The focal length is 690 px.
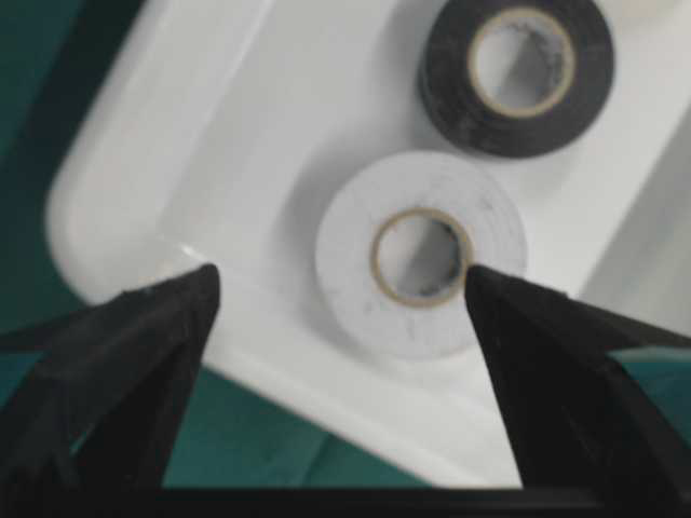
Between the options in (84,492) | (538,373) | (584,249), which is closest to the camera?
(84,492)

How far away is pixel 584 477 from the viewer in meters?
0.121

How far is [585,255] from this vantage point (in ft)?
0.867

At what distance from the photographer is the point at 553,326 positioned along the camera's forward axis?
0.383 feet

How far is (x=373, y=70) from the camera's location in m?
0.257

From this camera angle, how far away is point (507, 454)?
0.258 metres

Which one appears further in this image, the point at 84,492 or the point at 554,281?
the point at 554,281

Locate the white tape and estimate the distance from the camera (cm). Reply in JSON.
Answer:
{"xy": [356, 291], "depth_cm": 24.8}

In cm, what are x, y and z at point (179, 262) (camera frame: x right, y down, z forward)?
(-5.9, 0.3, 25.9)

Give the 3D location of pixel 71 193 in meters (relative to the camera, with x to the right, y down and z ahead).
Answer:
(-0.084, -0.019, 0.218)

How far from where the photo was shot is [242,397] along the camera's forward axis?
270 mm

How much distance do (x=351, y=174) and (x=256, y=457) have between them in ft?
0.387

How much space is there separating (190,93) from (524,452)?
6.87 inches

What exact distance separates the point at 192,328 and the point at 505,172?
6.22 inches

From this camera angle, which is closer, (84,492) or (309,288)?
(84,492)

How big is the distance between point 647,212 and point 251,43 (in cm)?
16.4

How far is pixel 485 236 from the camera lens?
0.247 meters

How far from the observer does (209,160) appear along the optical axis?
0.259 meters
